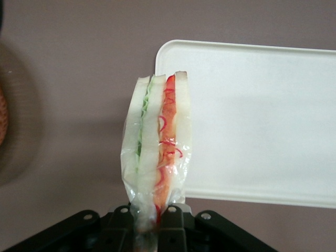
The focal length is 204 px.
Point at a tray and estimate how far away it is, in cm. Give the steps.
Location: (257, 121)
Edge pixels: (241, 201), (252, 45)
Size in the image = sqrt((252 - 241)^2 + (201 - 45)^2) = 156 px
True size ≈ 27.4 cm
Depth = focal length * true size / size in the image = 204 * 27.4 / 156 = 35.8 cm
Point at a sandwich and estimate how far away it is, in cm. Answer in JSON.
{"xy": [158, 152], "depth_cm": 13.3}
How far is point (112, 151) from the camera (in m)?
0.370
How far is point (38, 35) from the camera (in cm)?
33.8
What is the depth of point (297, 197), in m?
0.373
